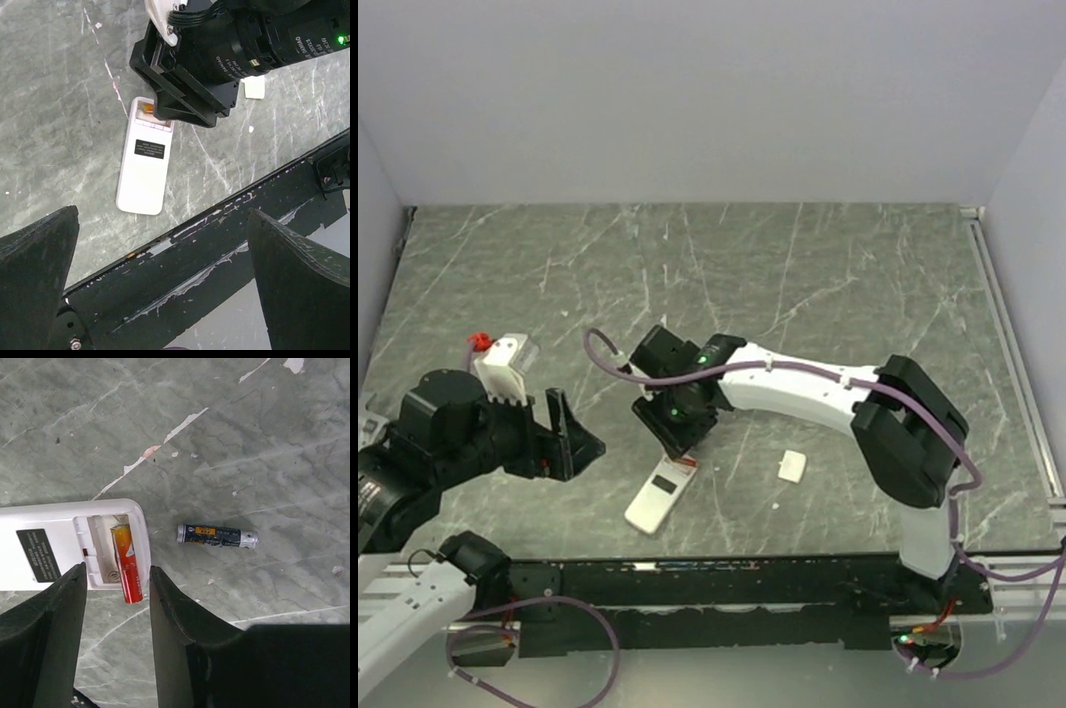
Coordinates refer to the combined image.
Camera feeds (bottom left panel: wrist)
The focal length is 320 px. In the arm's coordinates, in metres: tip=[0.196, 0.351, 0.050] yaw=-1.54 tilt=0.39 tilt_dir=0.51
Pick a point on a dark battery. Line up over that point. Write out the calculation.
Dark battery: pixel (216, 535)
Where the gripper would land: (125, 548)
Error right in the picture ≈ 0.046 m
Error up in the picture ≈ 0.006 m
Picture right, in the arm's axes = (cos(yaw), sin(yaw)) = (cos(-1.54), sin(-1.54)) = (0.031, -1.000)
Picture up, in the arm's axes = (-sin(yaw), cos(yaw)) = (1.000, 0.031)
Move = error right · picture right + error up · picture up = 0.046 · (0.031, -1.000) + 0.006 · (1.000, 0.031) = (0.007, -0.046) m
Goal = tip + move = (0.196, 0.351) + (0.007, -0.046) = (0.203, 0.305) m
Length of the move = √(0.007² + (-0.046)²) = 0.047 m
Lined up before the move (within 0.02 m)? 0.047 ≥ 0.02, so no
